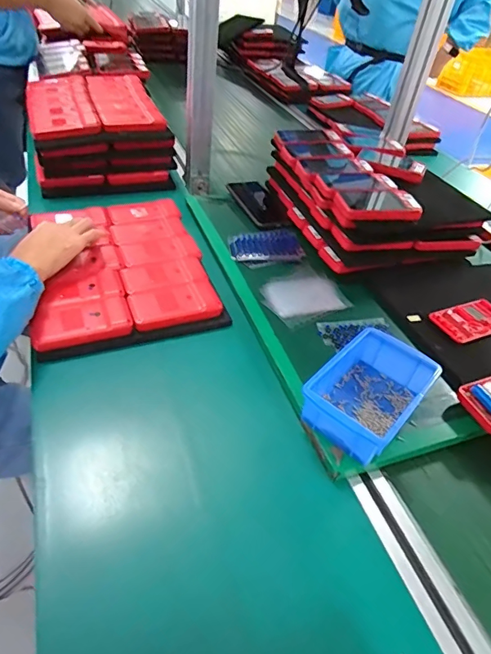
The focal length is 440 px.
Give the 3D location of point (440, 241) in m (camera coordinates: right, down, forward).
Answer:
(0.316, -0.139, 0.720)

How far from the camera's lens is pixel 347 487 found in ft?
1.524

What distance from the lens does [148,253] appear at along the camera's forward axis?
0.693 m

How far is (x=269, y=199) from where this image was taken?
922mm

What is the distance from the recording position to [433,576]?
1.325ft

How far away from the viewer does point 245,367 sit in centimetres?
56.7

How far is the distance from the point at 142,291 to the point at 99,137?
1.292ft

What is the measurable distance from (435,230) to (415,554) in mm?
487

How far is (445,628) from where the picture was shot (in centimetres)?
37.3

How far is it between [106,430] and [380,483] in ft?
0.989

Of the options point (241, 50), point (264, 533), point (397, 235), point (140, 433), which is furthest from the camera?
point (241, 50)

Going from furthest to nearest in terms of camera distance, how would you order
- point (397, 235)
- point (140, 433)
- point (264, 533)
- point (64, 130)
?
point (64, 130), point (397, 235), point (140, 433), point (264, 533)

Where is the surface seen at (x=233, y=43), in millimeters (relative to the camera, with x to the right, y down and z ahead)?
(-47, -1154, 1800)

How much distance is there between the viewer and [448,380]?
55.2cm

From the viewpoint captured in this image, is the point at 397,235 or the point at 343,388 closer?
the point at 343,388

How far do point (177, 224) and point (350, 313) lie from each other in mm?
332

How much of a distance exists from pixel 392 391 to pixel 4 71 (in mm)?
1174

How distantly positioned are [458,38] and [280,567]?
1.724m

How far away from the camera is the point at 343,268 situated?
2.259ft

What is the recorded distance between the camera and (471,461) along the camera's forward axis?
495mm

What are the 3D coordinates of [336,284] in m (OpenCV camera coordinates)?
(0.140, -0.065, 0.680)

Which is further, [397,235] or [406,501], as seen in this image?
[397,235]

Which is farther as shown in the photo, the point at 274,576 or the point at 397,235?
the point at 397,235
